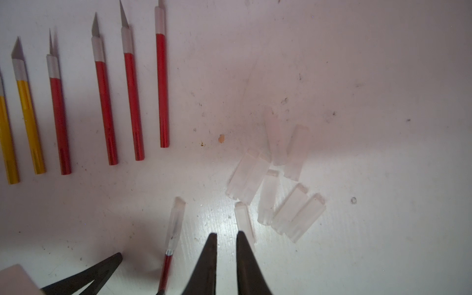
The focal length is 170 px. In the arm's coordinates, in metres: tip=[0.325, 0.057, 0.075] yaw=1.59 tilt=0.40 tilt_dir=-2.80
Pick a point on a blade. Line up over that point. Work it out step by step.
Blade: pixel (123, 15)
Going straight down, the gripper lands at: (238, 196)
Offset right in the image ≈ -0.109 m
Offset up in the image ≈ 0.159 m
Image right, in the arm's axes = (cos(yaw), sin(yaw)) = (cos(1.59), sin(1.59)) = (-0.019, 1.000)
Image up, in the arm's axes = (-sin(yaw), cos(yaw)) = (-1.000, -0.019)
Move = offset right × image right + offset up × image up = -0.109 × (-0.019, 1.000) + 0.159 × (-1.000, -0.019) = (-0.157, -0.112) m
Target = tip + move = (0.325, 0.057) + (-0.157, -0.112) = (0.168, -0.055) m
Distance to move = √((-0.157)² + (-0.112)²) = 0.193 m
Lined up before the move (within 0.02 m)? 0.193 ≥ 0.02, so no
